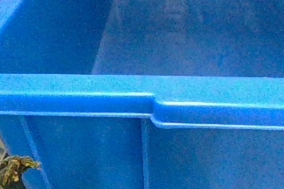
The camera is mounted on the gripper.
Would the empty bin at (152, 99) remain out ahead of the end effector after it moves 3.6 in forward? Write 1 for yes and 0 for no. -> 0
